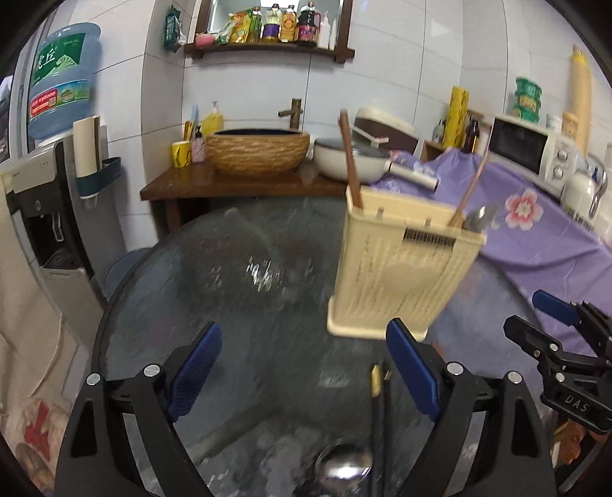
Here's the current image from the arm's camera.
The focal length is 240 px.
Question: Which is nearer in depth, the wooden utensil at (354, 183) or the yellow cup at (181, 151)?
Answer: the wooden utensil

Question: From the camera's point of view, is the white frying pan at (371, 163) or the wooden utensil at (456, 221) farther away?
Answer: the white frying pan

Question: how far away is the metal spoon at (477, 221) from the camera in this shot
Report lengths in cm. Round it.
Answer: 20 cm

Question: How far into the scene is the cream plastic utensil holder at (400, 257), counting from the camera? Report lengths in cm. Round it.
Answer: 20 cm

